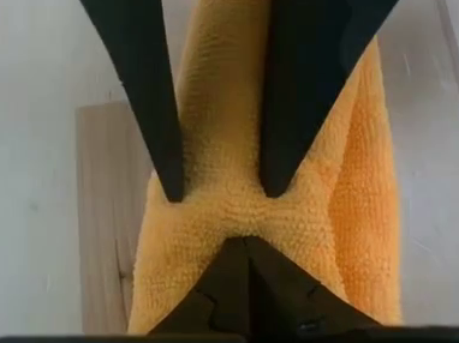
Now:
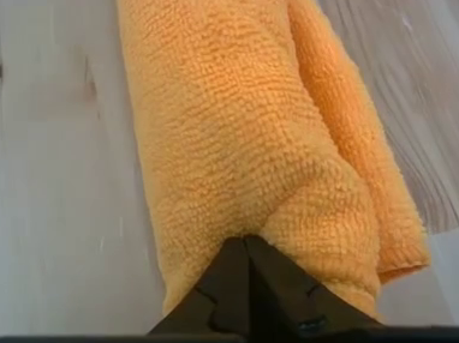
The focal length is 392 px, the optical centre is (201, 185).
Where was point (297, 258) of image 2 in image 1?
moved
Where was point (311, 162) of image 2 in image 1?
moved
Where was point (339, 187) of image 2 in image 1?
moved
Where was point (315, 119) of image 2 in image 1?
moved
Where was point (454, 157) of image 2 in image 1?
out of view
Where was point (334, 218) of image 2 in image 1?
moved
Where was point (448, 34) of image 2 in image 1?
out of view
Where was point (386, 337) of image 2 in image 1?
on the gripper
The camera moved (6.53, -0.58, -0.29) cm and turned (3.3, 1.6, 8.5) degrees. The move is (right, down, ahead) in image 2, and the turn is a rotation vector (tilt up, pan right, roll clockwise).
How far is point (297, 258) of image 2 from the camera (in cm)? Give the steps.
Same point in image 1: it moved, so can't triangulate
Depth ≈ 9.4 cm
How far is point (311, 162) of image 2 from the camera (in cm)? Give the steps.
Same point in image 1: it moved, so can't triangulate
Depth ≈ 9.8 cm
